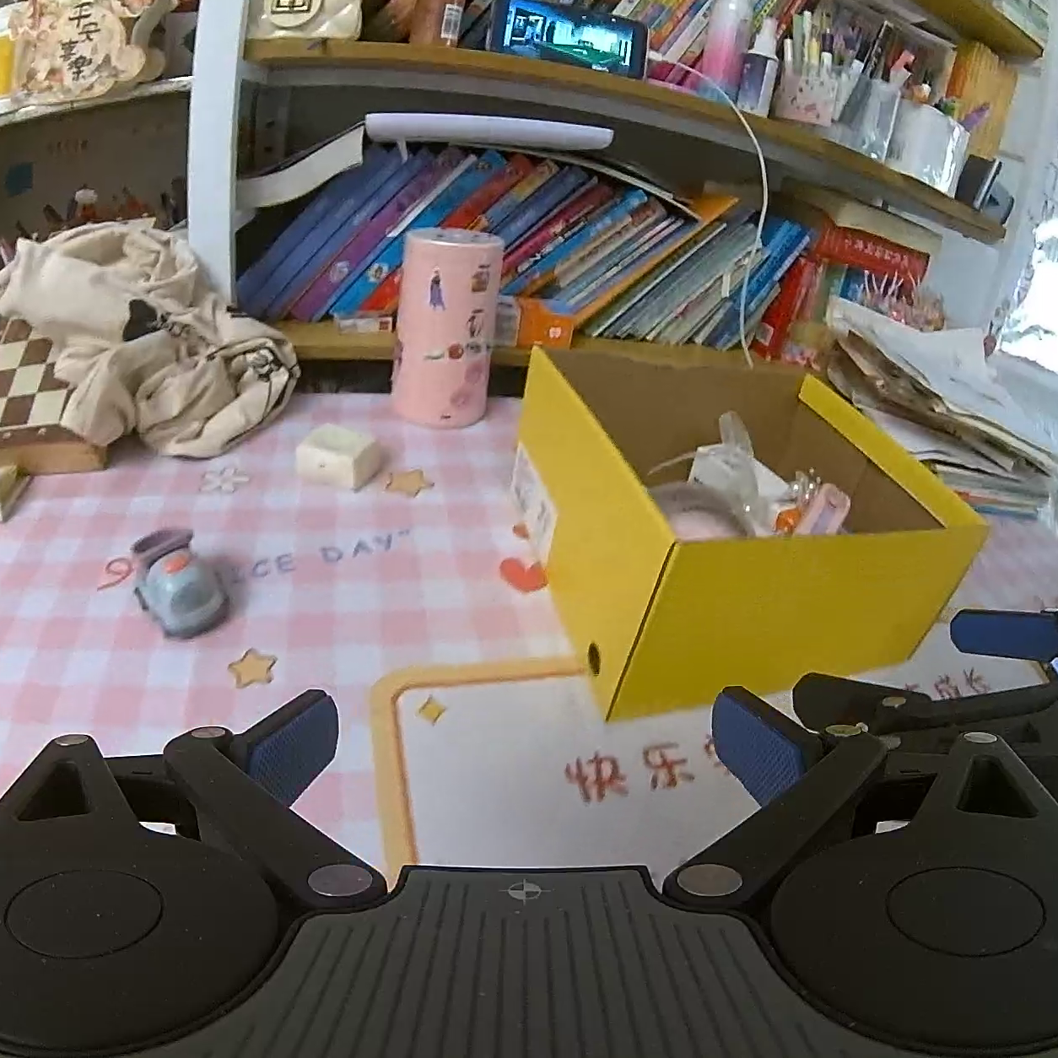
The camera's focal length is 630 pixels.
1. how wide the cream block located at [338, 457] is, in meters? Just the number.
0.065
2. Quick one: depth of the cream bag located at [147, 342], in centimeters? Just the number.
40.2
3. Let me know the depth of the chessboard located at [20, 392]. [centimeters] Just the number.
37.3
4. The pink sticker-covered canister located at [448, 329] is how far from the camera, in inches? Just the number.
18.9
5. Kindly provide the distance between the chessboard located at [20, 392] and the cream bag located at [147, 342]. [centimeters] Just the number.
12.3
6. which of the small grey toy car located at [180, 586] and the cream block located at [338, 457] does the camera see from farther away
cream block
